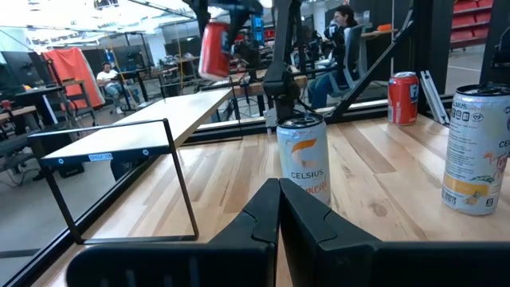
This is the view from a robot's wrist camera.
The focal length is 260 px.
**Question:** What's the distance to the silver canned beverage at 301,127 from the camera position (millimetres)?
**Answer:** Approximately 282 mm

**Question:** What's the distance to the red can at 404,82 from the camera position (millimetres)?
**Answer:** Approximately 622 mm

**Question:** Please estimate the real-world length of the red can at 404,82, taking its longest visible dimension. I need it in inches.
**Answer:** Approximately 5.1 in

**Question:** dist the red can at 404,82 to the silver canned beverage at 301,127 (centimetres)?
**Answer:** Approximately 48.0 cm

